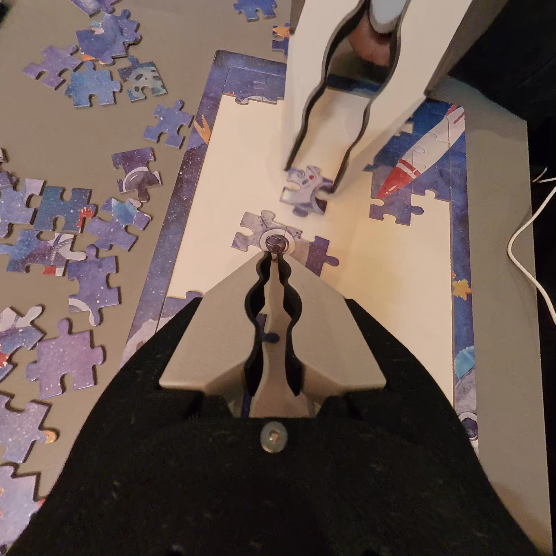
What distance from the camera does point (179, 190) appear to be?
161mm

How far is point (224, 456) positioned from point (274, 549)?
16 mm

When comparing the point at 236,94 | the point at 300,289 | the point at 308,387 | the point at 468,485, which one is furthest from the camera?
the point at 236,94

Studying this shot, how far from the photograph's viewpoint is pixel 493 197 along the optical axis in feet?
0.609

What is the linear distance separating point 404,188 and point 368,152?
62 millimetres

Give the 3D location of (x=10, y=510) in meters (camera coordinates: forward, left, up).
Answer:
(0.113, 0.130, -0.113)

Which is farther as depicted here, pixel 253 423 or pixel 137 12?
pixel 137 12

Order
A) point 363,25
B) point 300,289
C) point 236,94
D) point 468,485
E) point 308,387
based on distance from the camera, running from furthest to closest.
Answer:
point 236,94 → point 363,25 → point 300,289 → point 308,387 → point 468,485

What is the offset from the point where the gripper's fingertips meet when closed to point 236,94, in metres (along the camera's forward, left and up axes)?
(0.032, 0.033, 0.131)

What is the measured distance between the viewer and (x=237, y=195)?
165 mm

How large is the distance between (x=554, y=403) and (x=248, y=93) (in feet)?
1.026

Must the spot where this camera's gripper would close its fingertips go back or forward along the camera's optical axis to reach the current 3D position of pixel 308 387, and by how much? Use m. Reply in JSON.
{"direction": "back", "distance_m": 0.081}

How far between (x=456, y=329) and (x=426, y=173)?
0.121 meters

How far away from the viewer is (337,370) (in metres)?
0.068

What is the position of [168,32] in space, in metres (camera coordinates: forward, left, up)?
(0.191, 0.090, 0.201)

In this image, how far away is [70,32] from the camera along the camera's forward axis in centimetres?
18.2

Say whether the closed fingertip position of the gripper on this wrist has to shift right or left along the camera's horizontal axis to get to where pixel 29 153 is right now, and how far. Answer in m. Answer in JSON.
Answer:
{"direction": "left", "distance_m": 0.167}

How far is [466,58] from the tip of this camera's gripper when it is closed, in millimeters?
239

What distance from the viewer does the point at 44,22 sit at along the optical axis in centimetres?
18.1

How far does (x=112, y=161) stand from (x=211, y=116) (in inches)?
3.08

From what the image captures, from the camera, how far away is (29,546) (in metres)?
0.040

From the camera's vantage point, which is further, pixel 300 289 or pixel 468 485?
pixel 300 289

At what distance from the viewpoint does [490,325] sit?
0.527 feet

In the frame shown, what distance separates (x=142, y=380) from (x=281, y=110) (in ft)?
0.674

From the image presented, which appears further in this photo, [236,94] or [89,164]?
[236,94]

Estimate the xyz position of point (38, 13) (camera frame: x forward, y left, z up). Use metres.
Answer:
(0.183, 0.187, 0.207)

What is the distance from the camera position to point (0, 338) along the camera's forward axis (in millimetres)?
130
